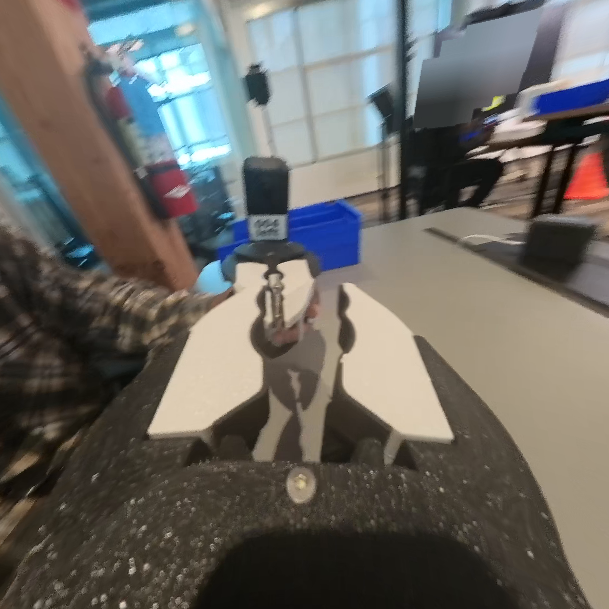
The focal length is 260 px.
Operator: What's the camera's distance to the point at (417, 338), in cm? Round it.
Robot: 9
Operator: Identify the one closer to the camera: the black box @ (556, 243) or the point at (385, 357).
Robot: point at (385, 357)
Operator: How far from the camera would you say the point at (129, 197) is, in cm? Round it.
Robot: 66
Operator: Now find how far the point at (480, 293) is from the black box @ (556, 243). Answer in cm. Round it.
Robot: 15
